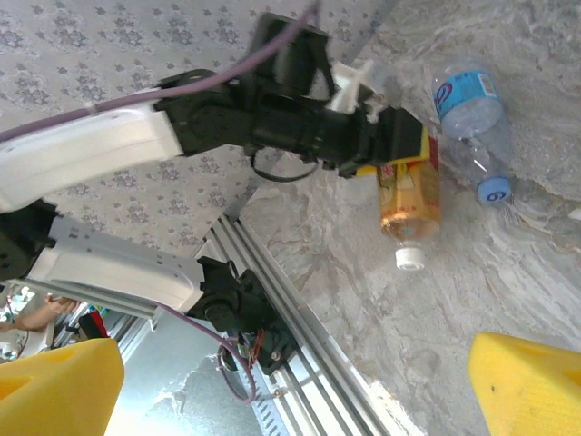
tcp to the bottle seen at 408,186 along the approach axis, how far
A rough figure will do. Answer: 30 centimeters
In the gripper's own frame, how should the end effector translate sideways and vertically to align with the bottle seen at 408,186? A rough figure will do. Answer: 13 centimeters right; 6 centimeters down
